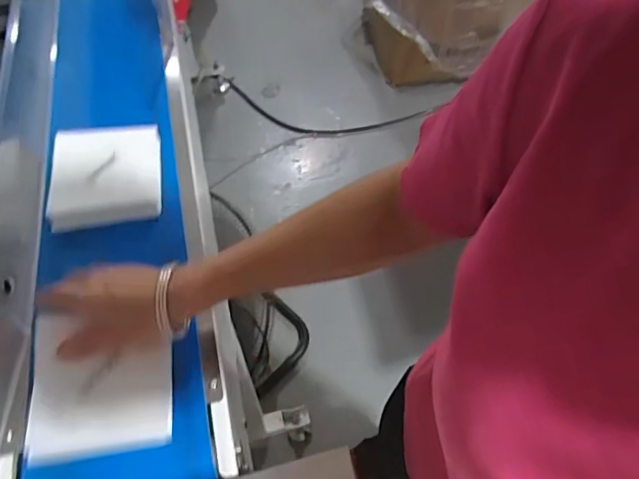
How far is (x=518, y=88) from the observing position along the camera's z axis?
0.733ft

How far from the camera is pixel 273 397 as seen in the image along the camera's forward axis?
1391 mm

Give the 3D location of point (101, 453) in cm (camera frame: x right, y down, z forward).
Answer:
(-18.6, 18.3, 45.4)

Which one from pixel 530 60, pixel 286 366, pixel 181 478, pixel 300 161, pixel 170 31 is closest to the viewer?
pixel 530 60

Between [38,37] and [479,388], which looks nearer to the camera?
[479,388]

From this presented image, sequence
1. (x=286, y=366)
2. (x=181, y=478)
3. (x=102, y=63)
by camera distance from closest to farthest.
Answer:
(x=181, y=478) < (x=102, y=63) < (x=286, y=366)

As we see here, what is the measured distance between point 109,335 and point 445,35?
147.6 centimetres

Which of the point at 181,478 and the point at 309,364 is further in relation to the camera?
the point at 309,364

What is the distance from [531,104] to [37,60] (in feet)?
2.705

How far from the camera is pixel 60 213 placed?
56.2cm

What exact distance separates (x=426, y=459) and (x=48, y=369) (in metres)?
0.335

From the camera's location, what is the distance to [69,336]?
0.461 metres

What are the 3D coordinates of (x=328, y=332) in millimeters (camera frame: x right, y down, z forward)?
(25, 251, 1404)

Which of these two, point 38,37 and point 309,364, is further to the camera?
point 309,364

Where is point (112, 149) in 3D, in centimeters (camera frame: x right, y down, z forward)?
(-24.4, -10.7, 60.9)

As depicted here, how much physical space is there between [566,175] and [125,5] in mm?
791

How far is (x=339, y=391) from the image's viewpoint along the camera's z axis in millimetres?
1420

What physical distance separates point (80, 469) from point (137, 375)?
0.089 metres

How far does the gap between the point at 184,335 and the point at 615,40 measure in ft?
1.293

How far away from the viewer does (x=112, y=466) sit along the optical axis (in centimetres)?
45.3

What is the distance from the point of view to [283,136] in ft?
6.180

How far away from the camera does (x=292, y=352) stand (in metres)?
1.403

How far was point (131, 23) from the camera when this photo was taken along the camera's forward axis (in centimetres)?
81.1
